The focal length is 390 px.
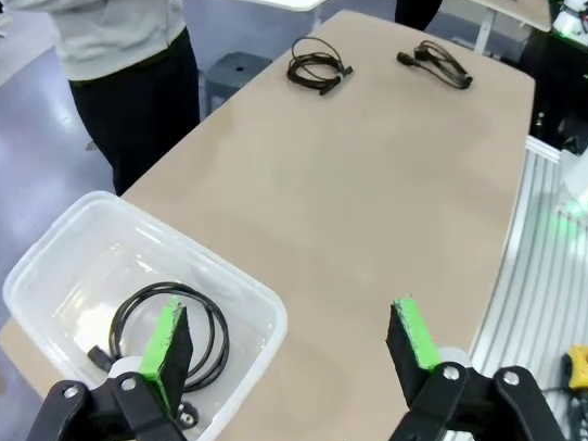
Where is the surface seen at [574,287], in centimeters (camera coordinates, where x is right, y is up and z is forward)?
(61.0, -14.8, 69.8)

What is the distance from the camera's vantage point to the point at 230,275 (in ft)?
1.400

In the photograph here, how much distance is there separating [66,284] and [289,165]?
409 mm

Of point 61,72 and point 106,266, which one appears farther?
point 61,72

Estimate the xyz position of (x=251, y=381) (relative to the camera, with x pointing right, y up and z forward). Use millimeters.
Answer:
(-42, -158, 363)

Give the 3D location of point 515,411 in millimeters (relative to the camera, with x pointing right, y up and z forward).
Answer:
(58, -50, 83)

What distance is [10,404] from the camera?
1.169 metres

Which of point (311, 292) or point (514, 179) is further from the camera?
point (514, 179)

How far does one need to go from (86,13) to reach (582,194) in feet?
3.802

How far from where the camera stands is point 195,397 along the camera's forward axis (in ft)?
1.473

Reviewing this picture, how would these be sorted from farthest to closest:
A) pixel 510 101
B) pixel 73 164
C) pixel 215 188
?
pixel 73 164 → pixel 510 101 → pixel 215 188

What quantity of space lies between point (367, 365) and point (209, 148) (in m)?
0.459

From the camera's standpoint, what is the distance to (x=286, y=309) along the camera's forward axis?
0.526 meters

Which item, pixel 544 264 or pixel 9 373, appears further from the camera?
pixel 9 373

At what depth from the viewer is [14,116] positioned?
7.036 feet

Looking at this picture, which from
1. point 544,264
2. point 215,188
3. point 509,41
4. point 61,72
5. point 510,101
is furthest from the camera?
point 509,41

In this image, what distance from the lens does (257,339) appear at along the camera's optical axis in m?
0.494

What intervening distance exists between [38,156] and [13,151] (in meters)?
0.242

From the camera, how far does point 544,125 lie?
1.769m

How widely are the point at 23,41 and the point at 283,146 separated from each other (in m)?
3.642

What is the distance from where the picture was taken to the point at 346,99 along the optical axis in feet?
2.587

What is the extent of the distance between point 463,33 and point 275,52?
152.5 cm

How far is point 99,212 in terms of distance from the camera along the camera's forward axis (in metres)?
0.496
